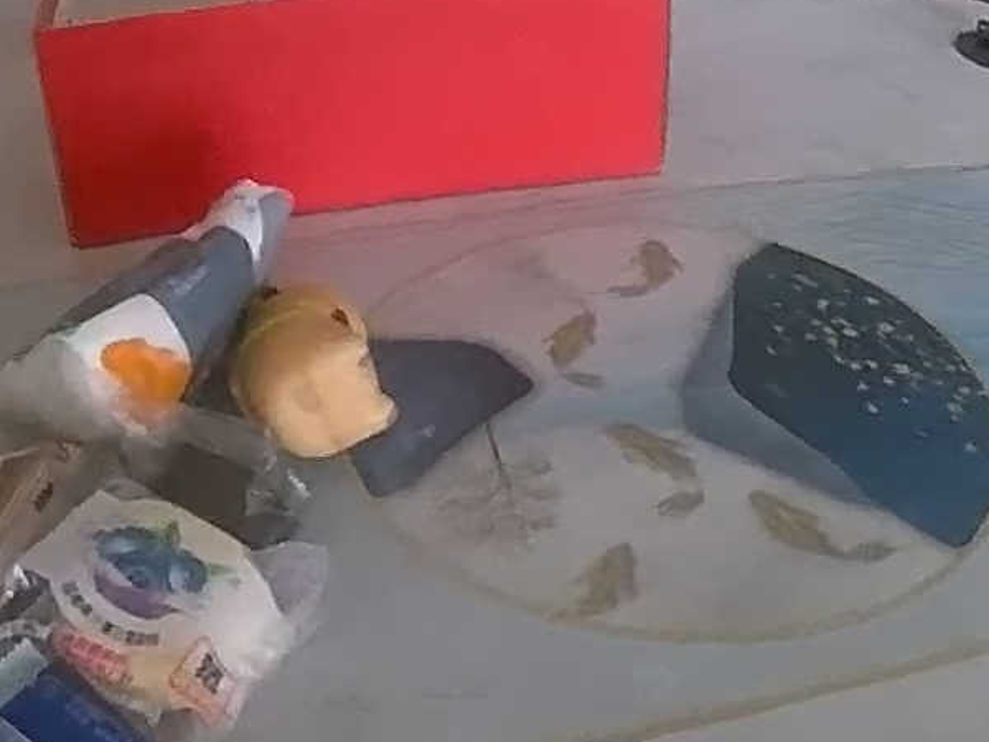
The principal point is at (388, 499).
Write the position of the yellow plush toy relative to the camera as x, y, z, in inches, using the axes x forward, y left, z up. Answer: (14.4, 0.9, 1.6)
